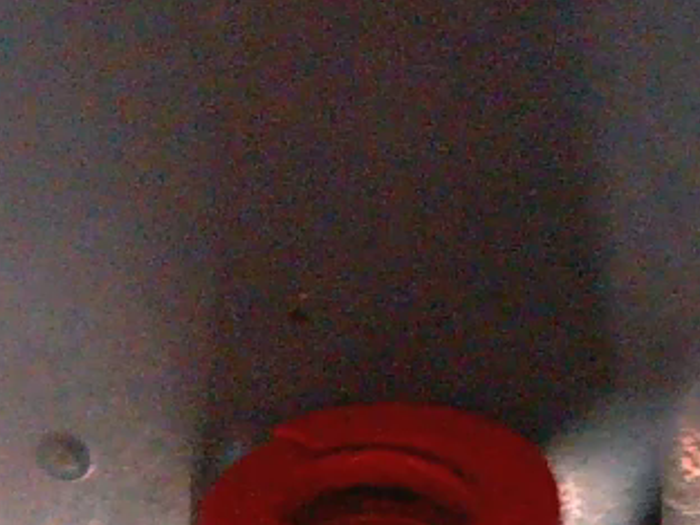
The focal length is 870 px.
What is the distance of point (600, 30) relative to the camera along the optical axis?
0.070 m

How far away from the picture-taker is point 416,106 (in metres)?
0.073

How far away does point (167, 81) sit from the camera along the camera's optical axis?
75mm

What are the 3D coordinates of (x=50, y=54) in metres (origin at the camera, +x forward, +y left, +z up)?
(0.075, 0.024, 0.017)

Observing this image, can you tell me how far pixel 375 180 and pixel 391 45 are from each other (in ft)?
0.037

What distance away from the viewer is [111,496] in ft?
0.297

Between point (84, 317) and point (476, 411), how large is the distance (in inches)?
1.50

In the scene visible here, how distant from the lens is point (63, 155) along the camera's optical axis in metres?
0.078

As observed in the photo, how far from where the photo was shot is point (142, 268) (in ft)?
0.266

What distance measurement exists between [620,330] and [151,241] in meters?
0.043

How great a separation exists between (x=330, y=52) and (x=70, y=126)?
0.023m

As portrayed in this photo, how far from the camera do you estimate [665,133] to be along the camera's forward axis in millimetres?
72

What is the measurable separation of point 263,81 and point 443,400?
34 mm

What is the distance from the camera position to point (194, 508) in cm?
9.0

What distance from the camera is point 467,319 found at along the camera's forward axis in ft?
0.261

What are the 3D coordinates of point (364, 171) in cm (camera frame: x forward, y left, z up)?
(7.6, -0.1, 0.8)

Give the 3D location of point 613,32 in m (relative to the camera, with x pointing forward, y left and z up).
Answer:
(0.070, -0.021, 0.018)

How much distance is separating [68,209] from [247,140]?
1.8 centimetres
